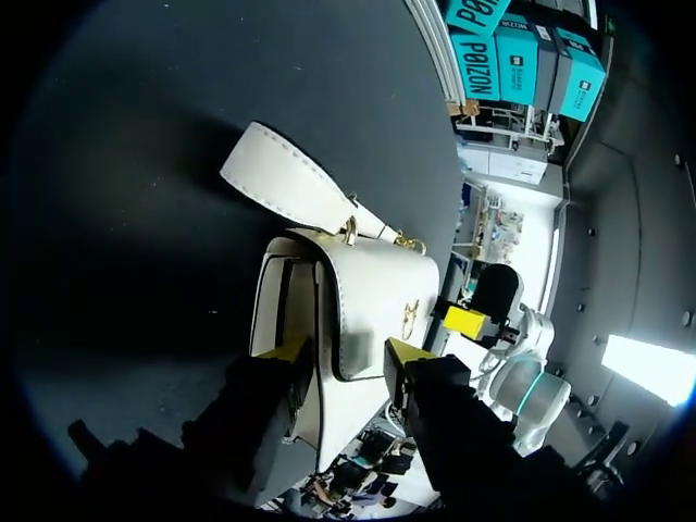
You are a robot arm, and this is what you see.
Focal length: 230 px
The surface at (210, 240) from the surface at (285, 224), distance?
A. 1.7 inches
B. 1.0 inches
A. 1.7 inches
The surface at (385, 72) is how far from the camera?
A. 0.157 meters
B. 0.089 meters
A. 0.157 meters
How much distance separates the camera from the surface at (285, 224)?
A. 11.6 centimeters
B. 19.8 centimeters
A. 11.6 centimeters
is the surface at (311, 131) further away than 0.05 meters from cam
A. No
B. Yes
B. Yes
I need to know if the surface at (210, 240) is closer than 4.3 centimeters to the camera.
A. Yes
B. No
B. No
